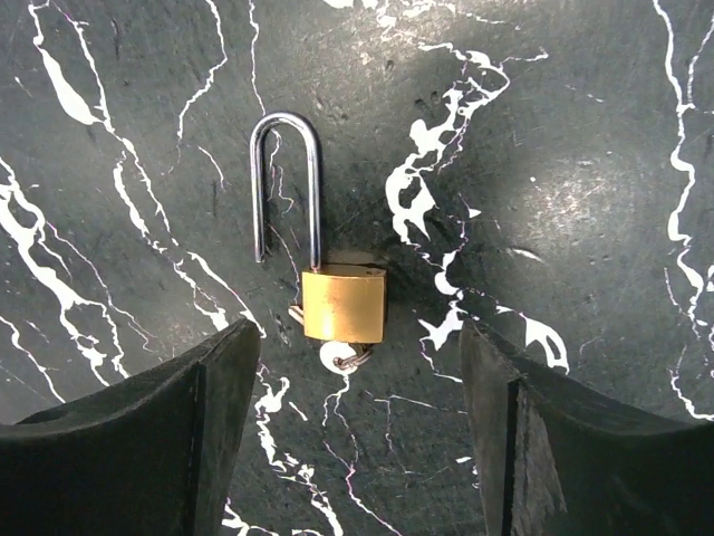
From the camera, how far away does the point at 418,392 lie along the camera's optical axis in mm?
197

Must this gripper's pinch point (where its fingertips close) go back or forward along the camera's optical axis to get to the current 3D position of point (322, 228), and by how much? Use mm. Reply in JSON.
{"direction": "forward", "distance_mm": 28}

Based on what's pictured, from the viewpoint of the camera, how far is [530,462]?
79 mm

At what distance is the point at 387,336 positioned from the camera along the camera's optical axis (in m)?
0.190

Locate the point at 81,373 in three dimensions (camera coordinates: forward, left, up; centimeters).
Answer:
(22.2, 12.3, -4.7)

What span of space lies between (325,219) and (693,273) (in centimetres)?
13.1

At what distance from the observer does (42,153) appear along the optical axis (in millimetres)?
185

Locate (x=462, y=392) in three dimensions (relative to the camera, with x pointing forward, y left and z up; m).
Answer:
(0.193, -0.043, -0.050)

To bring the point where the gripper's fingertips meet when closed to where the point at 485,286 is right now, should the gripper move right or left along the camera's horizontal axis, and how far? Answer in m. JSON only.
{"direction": "right", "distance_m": 0.047}

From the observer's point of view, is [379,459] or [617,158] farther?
[379,459]

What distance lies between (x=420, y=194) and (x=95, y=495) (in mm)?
129

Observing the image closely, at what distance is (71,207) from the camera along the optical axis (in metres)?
0.191

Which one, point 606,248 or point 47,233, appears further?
point 47,233

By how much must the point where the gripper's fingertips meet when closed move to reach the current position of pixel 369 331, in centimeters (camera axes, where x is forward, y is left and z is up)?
(2.6, -0.5, -0.4)

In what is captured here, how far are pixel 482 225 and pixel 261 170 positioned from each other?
0.262 ft

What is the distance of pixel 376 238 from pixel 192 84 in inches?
3.21

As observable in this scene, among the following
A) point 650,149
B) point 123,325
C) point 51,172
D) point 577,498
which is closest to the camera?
point 577,498

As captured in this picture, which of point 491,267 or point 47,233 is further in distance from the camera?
point 47,233

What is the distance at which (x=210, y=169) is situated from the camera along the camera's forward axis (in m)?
0.176

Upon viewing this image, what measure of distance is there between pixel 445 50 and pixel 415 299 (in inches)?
3.39

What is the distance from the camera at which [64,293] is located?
0.679 ft

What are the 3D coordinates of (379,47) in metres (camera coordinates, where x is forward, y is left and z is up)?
(0.152, -0.007, 0.069)

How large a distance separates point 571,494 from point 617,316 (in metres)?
0.128

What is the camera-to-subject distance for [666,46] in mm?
138

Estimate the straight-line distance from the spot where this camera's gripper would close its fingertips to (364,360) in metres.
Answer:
0.045

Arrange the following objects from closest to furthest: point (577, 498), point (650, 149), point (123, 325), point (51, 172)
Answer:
point (577, 498), point (650, 149), point (51, 172), point (123, 325)

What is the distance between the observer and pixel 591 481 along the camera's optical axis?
0.056m
